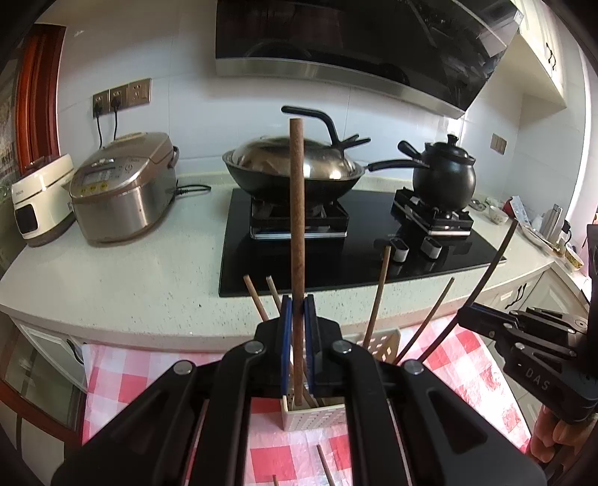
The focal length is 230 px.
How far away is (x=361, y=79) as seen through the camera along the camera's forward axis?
1.827ft

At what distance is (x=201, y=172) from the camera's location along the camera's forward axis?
735 mm

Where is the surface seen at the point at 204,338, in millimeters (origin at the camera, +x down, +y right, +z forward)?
(129, -130, 285)

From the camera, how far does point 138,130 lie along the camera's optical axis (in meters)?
0.581

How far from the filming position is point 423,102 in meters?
0.632

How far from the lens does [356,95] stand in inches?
26.18

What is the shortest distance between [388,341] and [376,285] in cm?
14.5

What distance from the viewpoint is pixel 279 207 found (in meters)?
0.472

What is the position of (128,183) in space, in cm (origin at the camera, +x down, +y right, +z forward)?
(-12.5, -33.8, 35.6)

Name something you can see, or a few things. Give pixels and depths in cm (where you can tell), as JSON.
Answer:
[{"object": "white appliance", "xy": [39, 202]}, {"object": "white perforated holder", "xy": [314, 415], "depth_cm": 18.9}, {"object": "brown chopstick", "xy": [297, 239], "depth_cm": 11.3}, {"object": "rice cooker", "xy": [123, 191], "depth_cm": 35.5}, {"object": "speckled countertop", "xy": [131, 277], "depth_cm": 35.0}, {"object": "lidded wok", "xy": [268, 160], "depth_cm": 39.0}]

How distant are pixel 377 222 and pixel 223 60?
62.2 cm

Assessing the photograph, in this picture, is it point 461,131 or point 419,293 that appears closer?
point 419,293

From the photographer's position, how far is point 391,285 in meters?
0.399

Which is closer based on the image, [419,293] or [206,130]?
[419,293]

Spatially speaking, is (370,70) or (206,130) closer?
(370,70)

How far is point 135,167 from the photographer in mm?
368

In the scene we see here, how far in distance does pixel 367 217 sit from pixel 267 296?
1.277 ft

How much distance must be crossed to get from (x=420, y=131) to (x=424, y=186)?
380mm
